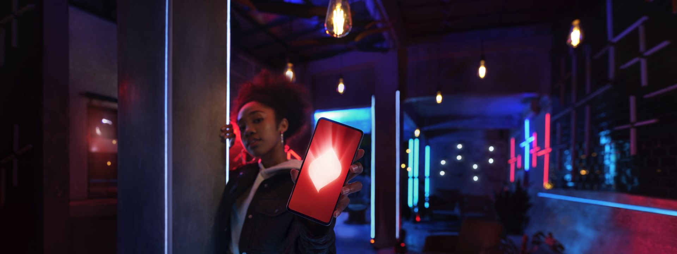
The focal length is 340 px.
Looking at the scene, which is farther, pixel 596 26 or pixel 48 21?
pixel 596 26

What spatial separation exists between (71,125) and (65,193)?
1391 mm

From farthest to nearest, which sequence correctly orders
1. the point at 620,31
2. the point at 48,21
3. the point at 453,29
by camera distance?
the point at 453,29, the point at 620,31, the point at 48,21

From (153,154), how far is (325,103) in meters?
6.05

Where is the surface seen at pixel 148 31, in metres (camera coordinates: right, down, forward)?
(-0.71, -0.36, 1.27)

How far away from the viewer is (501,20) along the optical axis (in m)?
5.93

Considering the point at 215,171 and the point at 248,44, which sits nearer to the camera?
the point at 215,171

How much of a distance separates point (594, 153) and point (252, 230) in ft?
13.2

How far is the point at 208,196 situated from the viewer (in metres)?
1.33

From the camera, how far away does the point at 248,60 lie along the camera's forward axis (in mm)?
6602

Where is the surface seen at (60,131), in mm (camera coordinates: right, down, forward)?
(-1857, 27, 2270)

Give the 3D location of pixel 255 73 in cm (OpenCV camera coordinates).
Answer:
(-166, -107, 682)

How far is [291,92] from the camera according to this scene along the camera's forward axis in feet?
5.76

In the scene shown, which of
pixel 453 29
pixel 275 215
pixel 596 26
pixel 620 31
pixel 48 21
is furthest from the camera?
pixel 453 29

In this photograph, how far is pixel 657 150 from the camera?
2576 mm

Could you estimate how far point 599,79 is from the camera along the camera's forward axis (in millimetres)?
3715

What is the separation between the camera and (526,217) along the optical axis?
5684 millimetres

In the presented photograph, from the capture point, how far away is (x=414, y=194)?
10180mm

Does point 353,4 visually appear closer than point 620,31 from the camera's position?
No

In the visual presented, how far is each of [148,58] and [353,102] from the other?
569cm

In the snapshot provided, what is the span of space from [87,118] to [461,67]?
577 cm

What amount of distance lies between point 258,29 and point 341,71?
1.98 metres

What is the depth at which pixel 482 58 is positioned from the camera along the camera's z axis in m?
4.48
